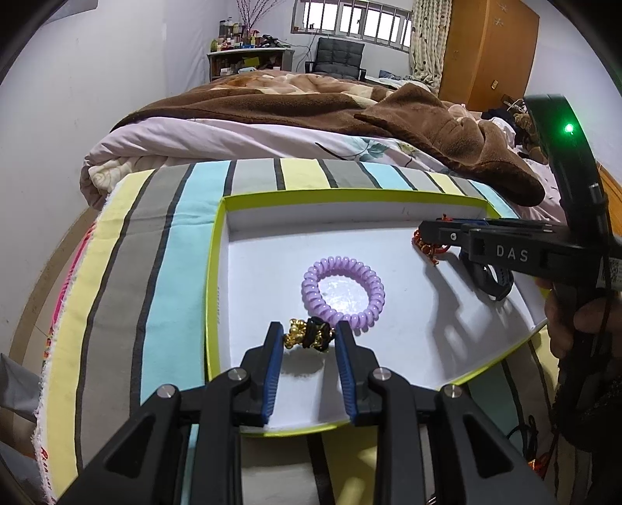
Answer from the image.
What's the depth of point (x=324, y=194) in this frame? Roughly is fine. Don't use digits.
Eighteen centimetres
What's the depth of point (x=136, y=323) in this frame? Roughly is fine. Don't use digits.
Thirteen centimetres
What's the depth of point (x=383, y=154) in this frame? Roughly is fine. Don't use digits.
Forty-two centimetres
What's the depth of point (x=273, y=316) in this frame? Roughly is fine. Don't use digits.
Fourteen centimetres
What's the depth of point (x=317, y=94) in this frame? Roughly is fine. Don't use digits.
Fifty-four centimetres
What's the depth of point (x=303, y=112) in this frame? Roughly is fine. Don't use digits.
Fifty-three centimetres
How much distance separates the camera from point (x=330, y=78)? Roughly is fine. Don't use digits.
Eighty-two centimetres
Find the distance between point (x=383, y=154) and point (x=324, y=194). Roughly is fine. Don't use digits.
Thirty-three centimetres
